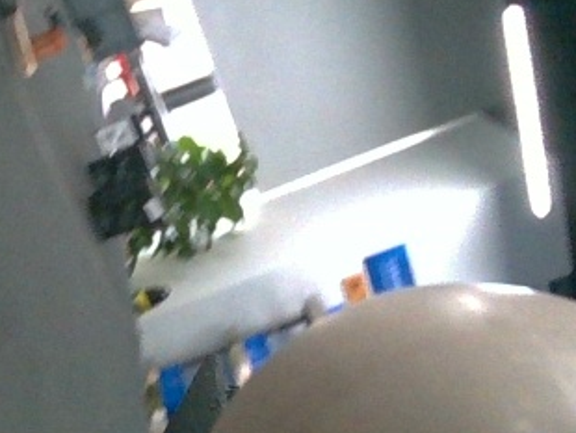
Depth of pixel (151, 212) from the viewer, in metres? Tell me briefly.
The range from the camera to pixel (151, 212) is 1.486 meters.
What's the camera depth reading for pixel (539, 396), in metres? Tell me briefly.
Along the camera's viewing axis, pixel (539, 396) is 0.081 meters out.
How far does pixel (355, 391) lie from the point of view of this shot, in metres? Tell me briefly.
From the lens, pixel (355, 391) is about 0.083 meters away.
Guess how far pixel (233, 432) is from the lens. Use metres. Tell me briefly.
The camera is separated from pixel (233, 432) by 0.084 meters.
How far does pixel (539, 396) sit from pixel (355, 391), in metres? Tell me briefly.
The 3D distance between pixel (355, 391) and pixel (539, 396) comes to 0.019 meters.
